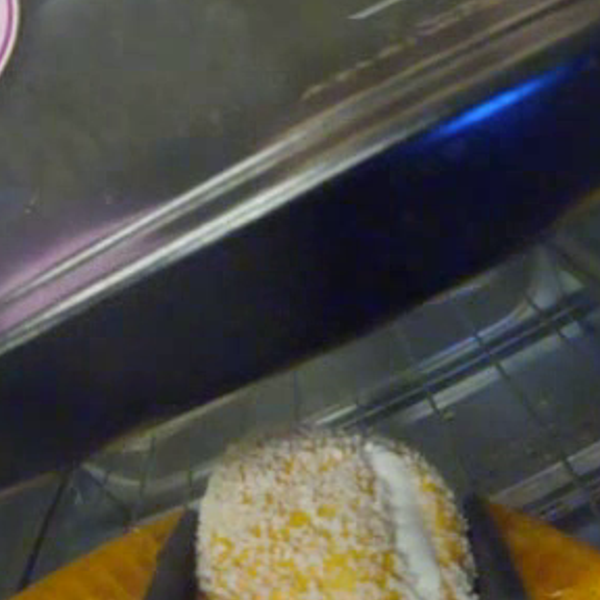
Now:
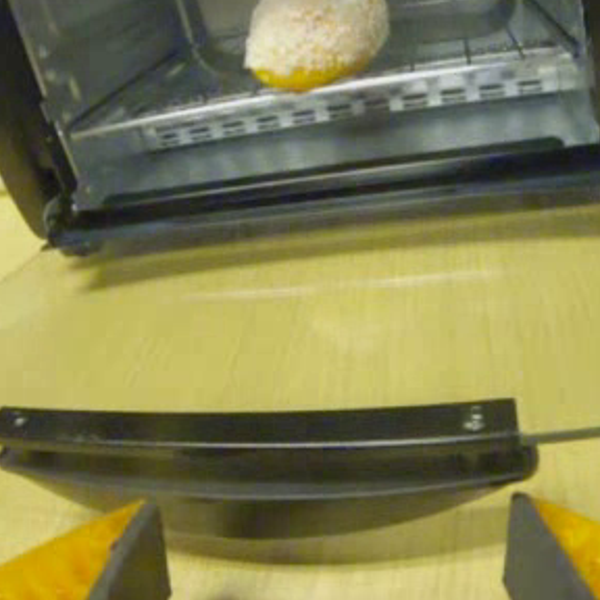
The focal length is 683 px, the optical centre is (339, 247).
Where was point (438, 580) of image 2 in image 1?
out of view
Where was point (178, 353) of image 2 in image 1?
out of view
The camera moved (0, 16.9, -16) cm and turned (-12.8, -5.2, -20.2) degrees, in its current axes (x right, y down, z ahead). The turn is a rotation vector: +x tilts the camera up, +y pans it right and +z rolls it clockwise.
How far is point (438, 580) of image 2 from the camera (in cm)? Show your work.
Same point in image 1: out of view, so can't triangulate
Depth ≈ 15.6 cm
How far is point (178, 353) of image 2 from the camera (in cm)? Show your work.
Same point in image 1: out of view, so can't triangulate
Depth ≈ 26.3 cm
